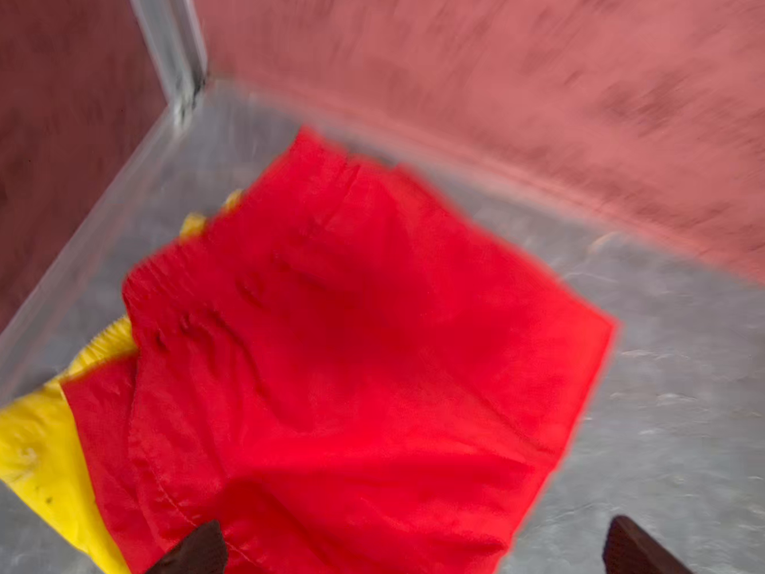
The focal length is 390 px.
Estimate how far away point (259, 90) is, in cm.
41.8
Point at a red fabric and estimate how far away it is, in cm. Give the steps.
Pixel: (362, 371)
Edge pixels: (128, 312), (511, 538)
Size in pixels = √((511 − 128)² + (538 − 312)²) = 445 px
Real size ≈ 26.9 cm
Distance from the camera = focal length × real size / size in pixels = 390 × 26.9 / 445 = 23.6 cm
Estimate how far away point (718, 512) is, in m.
0.33
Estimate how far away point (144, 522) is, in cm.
19.9
